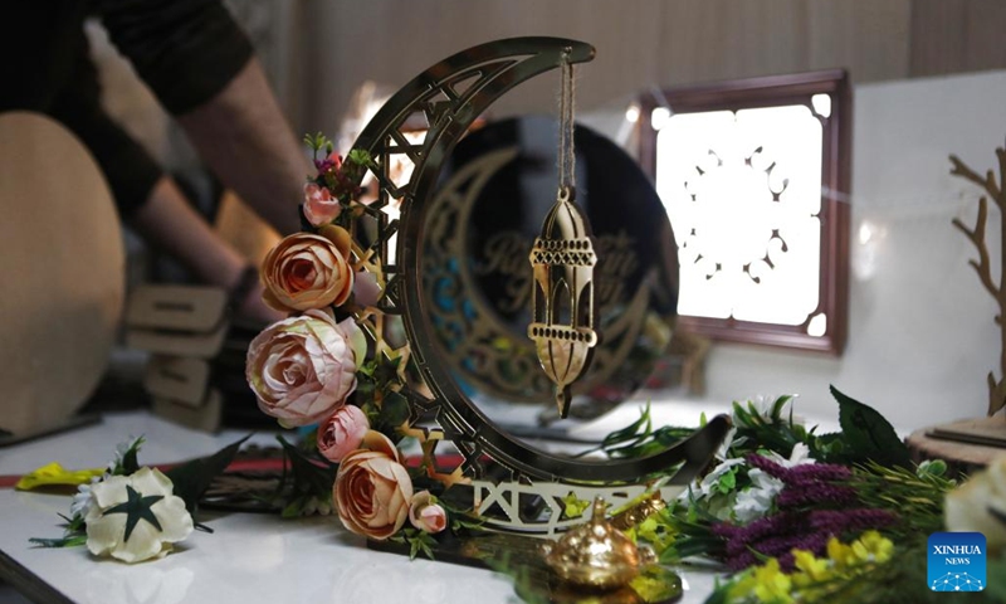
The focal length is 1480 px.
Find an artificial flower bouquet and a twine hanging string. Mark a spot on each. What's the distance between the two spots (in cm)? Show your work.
Artificial flower bouquet: at (341, 369), depth ≈ 91.8 cm
Twine hanging string: at (566, 130), depth ≈ 92.0 cm
Offset across the image ≈ 20.3 cm
Depth offset = 92.0 − 91.8 = 0.2 cm
Total distance = √(offset across the image² + depth offset²) = √(20.3² + 0.2²) = 20.3 cm
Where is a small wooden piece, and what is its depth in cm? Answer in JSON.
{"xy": [177, 320], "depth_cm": 136.2}
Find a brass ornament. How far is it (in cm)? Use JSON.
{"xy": [408, 302], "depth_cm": 95.2}
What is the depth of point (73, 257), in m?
1.32
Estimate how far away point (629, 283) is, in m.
1.22
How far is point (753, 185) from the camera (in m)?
1.24
